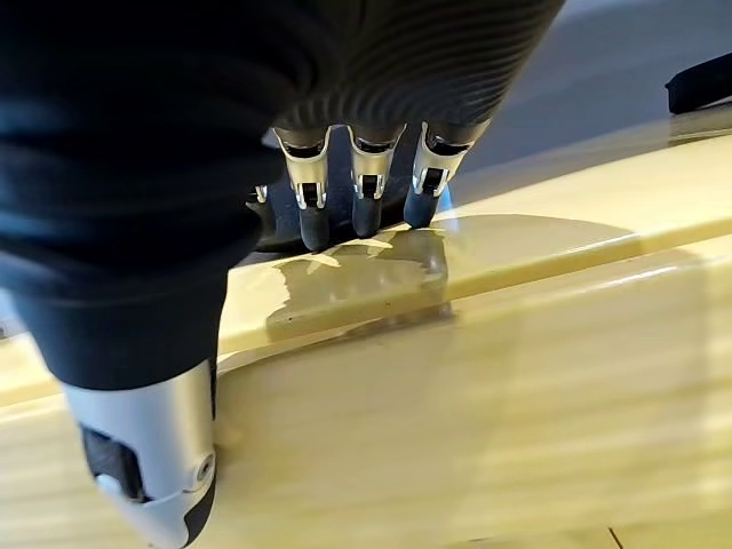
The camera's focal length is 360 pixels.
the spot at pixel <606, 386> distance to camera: 8 centimetres
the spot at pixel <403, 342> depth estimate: 8 centimetres
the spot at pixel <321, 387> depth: 9 centimetres
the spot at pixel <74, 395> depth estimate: 6 centimetres
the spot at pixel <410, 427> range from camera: 9 centimetres
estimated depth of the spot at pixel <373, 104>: 7 centimetres
